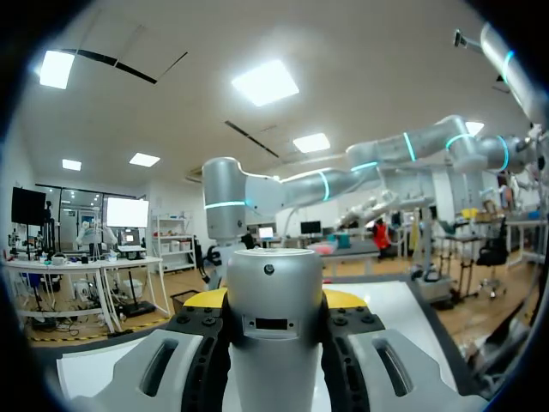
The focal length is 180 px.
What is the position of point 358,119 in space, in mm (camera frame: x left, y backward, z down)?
(-1310, -2486, -1511)

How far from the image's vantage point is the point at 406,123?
233.4 centimetres

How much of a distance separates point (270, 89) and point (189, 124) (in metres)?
1.394

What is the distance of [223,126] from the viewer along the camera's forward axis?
8.335ft

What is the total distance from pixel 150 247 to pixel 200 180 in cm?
237.7

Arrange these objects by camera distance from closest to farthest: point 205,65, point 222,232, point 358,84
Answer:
point 222,232 → point 205,65 → point 358,84

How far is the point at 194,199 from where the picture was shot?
17.397 ft

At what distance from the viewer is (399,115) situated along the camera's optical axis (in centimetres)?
216.6

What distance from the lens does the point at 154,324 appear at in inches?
55.25

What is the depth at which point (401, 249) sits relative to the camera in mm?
3778

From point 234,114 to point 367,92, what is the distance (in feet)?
6.149

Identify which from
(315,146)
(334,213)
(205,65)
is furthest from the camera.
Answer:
(334,213)

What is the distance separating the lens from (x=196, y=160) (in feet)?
11.887

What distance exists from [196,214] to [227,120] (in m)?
3.714

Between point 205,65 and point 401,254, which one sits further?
point 401,254

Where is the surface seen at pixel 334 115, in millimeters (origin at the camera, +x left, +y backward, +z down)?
(-865, -2419, -1489)

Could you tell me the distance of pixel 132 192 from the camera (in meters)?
4.295

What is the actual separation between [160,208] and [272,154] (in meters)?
3.370

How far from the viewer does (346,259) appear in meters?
1.523

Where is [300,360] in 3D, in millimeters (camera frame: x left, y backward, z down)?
(-12, -74, 80)

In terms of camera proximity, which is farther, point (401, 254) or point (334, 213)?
point (334, 213)

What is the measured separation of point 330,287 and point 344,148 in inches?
141.54

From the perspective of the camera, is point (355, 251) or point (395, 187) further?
point (395, 187)
